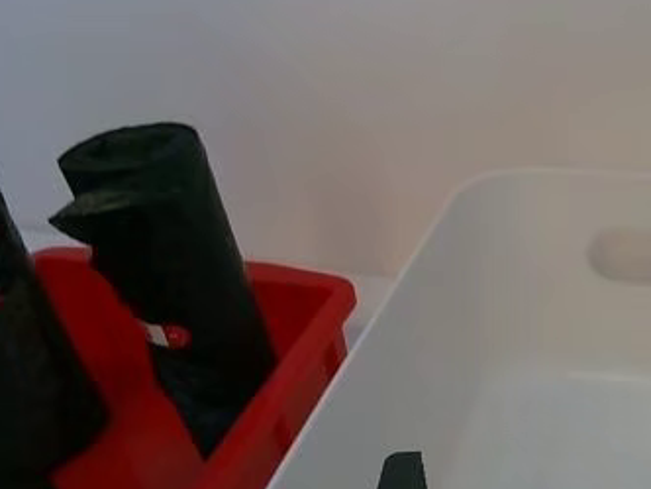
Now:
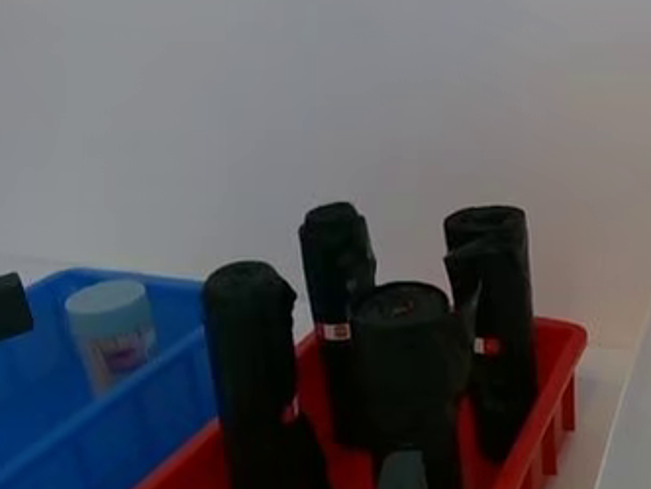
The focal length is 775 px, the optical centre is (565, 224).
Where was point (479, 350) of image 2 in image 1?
[159, 341]
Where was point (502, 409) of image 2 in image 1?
[217, 413]
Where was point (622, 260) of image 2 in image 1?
[435, 172]
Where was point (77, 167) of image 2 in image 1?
out of view
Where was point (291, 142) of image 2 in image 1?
out of view
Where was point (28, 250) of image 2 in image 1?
out of view
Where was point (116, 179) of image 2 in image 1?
out of view
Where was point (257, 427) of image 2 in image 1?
out of view
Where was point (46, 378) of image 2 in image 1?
out of view
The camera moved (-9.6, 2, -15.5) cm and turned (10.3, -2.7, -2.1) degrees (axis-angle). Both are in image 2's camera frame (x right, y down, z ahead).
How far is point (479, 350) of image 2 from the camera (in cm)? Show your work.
In image 1: (159, 341)
Lens distortion: small
Corrected for the turn = (159, 341) rotated by (-10.3, 2.7, 2.1) degrees = (182, 469)
Parallax in x = 182 - 479 = -297 px
Pixels from centre = 182 - 565 = -383 px
Depth = (focal length · move right - pixels from centre · move ahead) / parallax = (775 · (-9.6) - (-383) · (-15.5)) / (-297) = (-7440 - 5936.5) / (-297) = -13376.5 / (-297) = 45.0 cm
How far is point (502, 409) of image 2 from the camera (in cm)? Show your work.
In image 1: (217, 413)
Lens distortion: small
Corrected for the turn = (217, 413) rotated by (-10.3, 2.7, 2.1) degrees = (231, 550)
Parallax in x = 231 - 502 = -271 px
Pixels from centre = 231 - 565 = -334 px
Depth = (focal length · move right - pixels from centre · move ahead) / parallax = (775 · (-9.6) - (-334) · (-15.5)) / (-271) = (-7440 - 5177) / (-271) = -12617 / (-271) = 46.6 cm
